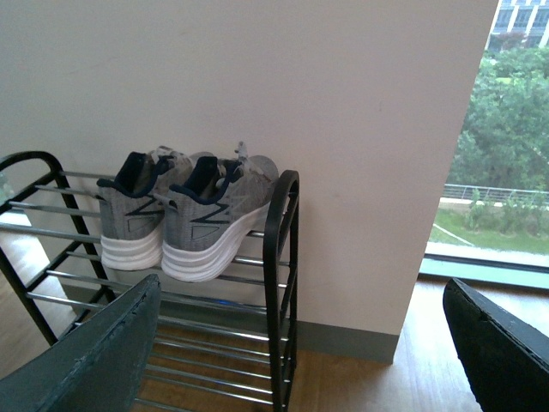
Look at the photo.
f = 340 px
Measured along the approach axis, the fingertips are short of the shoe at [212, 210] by 25.2 cm.
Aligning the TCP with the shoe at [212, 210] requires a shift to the left.
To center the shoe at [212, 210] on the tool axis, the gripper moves 7.8 cm left and 12.1 cm down.
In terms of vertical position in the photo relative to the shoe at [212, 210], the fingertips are further down.
